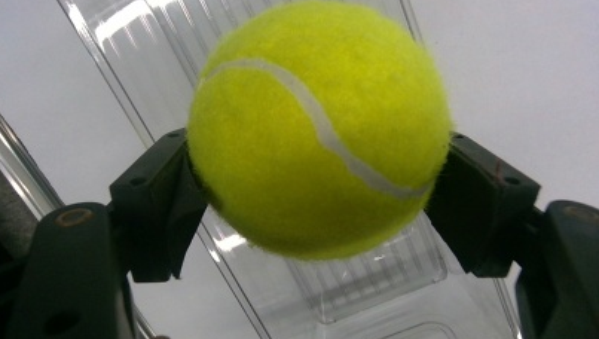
quick check: the surface at (492, 262) or the surface at (516, 37) closer to cam? Format: JSON
=> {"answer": "surface at (492, 262)"}
Please report the distance between the lens and the surface at (534, 97). In centimeters, please. Format: JSON
=> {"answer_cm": 18.2}
How far off is the surface at (15, 42) from whoever took this picture, in centimeters? Format: JSON
=> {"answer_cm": 17.0}
depth of the tray at pixel (131, 40)
In centimeters, please. Format: JSON
=> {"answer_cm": 17.1}
Is the surface at (541, 201) at less than 30 centimetres from the camera? Format: JSON
=> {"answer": true}
Please compute the straight-line distance between the tray at pixel (131, 40) and the surface at (541, 201). In centimeters, please. Format: JSON
=> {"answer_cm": 25.7}
